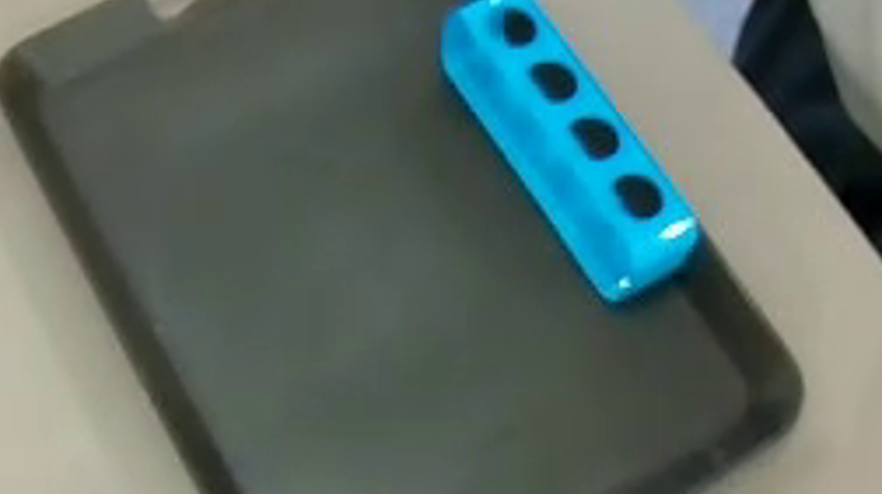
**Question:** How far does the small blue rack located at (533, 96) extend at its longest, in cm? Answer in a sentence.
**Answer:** The estimated length of the small blue rack located at (533, 96) is 18 centimetres.

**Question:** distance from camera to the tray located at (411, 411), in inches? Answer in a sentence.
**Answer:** In this image, the depth of the tray located at (411, 411) is roughly 25 inches.

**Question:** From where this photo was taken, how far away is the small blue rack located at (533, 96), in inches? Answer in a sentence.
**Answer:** The range from the camera to the small blue rack located at (533, 96) is 25 inches.

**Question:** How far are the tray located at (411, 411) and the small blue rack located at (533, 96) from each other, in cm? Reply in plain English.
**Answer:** Straight-line distance, the tray located at (411, 411) to the small blue rack located at (533, 96): 17 centimetres.

